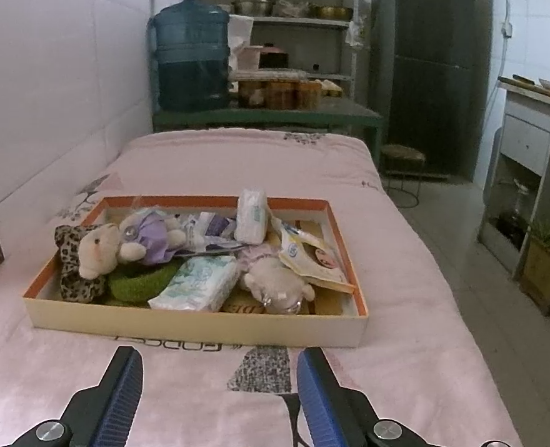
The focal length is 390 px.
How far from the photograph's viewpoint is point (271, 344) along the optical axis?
1.001 ft

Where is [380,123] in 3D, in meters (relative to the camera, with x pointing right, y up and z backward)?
(0.386, 0.361, -1.323)

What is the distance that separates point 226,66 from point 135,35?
0.374m

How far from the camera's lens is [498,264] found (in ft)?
4.937

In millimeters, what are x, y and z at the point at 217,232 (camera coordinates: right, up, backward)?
(-63, -10, -419)

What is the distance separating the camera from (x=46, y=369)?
254 millimetres

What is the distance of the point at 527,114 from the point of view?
1246mm

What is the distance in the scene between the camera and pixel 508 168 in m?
1.465

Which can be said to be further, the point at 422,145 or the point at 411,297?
the point at 422,145

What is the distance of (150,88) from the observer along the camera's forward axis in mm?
1199

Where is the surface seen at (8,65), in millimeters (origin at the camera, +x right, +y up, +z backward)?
(-338, 219, -385)

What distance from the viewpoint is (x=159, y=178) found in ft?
2.105

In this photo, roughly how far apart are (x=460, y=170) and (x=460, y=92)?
54.5 centimetres

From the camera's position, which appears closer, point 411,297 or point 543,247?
point 411,297

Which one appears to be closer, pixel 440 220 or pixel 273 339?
pixel 273 339

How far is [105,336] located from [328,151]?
2.042 ft

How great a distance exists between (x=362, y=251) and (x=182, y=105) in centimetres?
106.5

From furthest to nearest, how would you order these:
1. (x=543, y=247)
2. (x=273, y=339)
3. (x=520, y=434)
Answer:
(x=543, y=247), (x=520, y=434), (x=273, y=339)

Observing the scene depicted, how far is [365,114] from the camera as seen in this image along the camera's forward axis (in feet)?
4.389

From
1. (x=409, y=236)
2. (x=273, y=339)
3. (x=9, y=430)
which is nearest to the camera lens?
(x=9, y=430)

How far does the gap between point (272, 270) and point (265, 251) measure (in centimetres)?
3.5

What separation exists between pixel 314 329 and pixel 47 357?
22.4 centimetres

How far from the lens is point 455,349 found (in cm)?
31.0
